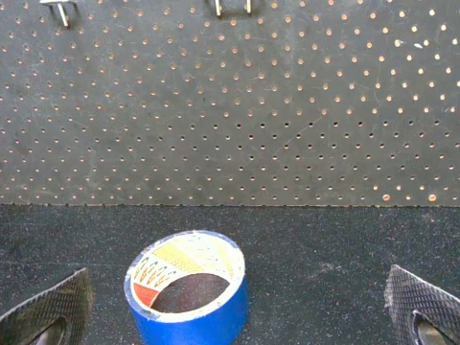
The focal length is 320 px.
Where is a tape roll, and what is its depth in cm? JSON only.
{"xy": [185, 279], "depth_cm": 29.6}
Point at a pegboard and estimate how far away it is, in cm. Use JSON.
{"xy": [325, 102], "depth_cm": 31.8}
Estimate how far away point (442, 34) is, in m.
0.279
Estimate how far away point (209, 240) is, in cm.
27.5
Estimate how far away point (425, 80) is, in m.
0.298
